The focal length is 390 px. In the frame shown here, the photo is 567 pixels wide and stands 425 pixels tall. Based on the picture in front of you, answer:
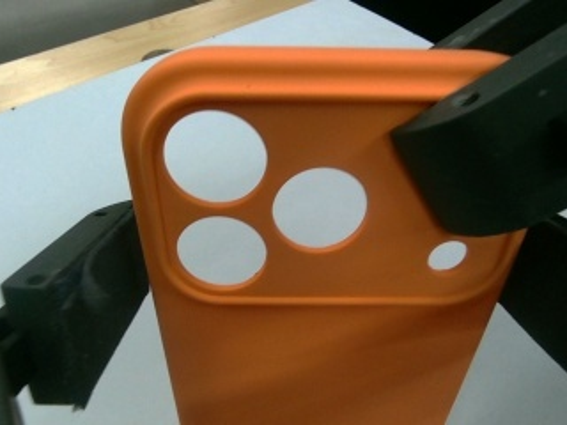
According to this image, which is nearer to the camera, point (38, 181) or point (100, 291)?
point (100, 291)

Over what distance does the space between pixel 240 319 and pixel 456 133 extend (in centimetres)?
5.5

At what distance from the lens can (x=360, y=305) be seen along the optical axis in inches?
3.11

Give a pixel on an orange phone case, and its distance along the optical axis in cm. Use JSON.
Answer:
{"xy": [326, 293], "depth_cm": 7.7}

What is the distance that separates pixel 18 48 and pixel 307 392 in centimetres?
180.5

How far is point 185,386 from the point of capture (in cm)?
9.1

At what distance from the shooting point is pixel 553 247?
0.245ft

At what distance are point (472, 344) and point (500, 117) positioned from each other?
61 millimetres

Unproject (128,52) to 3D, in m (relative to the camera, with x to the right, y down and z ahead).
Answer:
(-0.164, -0.170, 0.402)

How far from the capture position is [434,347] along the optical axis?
8.7 cm

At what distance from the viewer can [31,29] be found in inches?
60.27

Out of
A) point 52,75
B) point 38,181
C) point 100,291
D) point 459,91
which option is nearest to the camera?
point 459,91

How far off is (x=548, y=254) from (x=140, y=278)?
88 millimetres

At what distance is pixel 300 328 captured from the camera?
0.269 feet

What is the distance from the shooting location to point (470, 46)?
64 mm

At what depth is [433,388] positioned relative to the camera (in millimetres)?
96

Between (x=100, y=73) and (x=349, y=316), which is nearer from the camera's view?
(x=349, y=316)

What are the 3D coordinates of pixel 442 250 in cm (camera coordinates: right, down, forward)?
(10.7, 2.6, 26.2)
